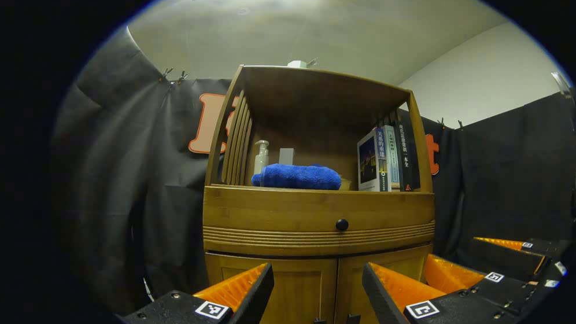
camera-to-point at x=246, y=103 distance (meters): 0.669
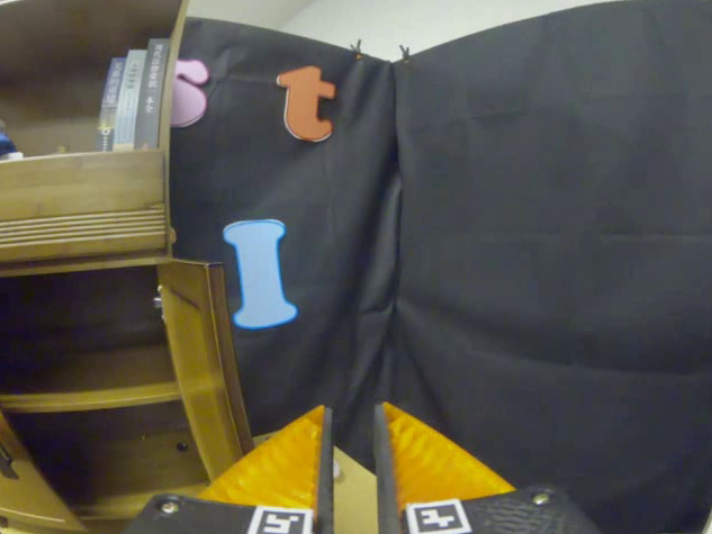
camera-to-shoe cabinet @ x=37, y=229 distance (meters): 0.304
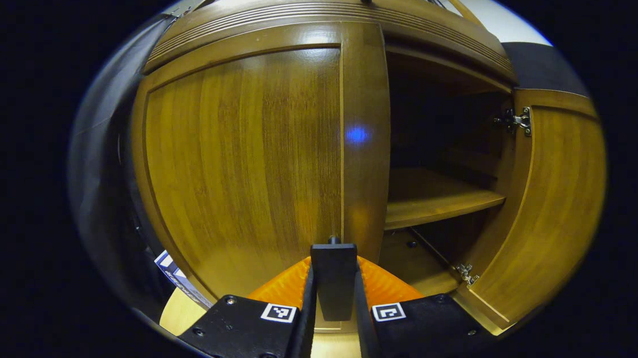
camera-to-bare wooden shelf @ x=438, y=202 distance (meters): 0.207
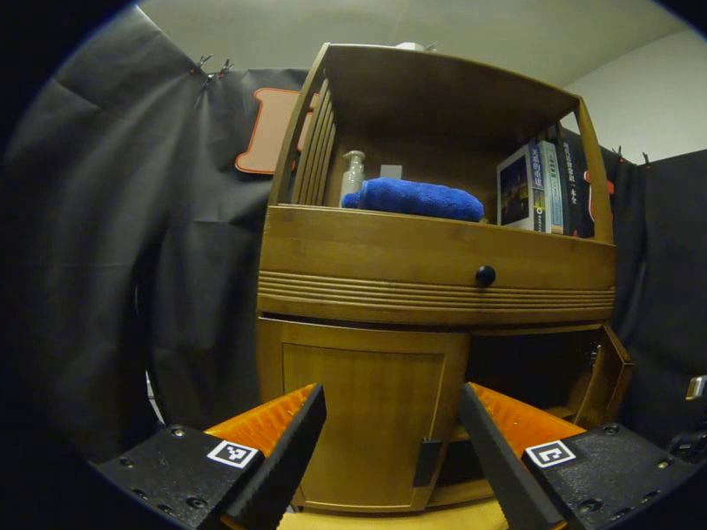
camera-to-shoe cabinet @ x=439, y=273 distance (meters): 0.303
